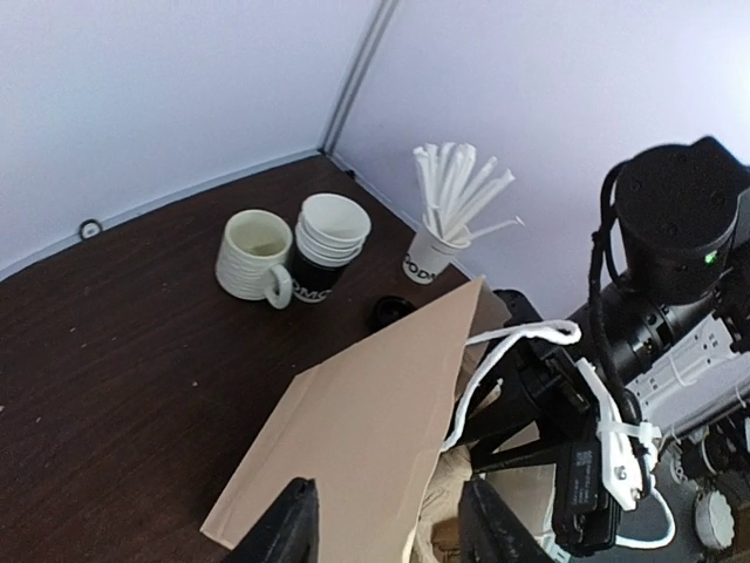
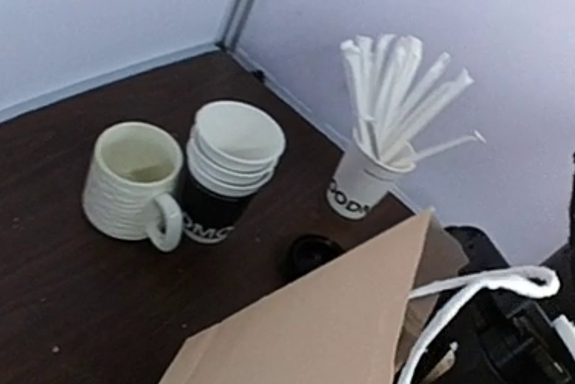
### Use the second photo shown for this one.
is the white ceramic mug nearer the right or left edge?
left

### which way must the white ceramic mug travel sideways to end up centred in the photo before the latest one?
right

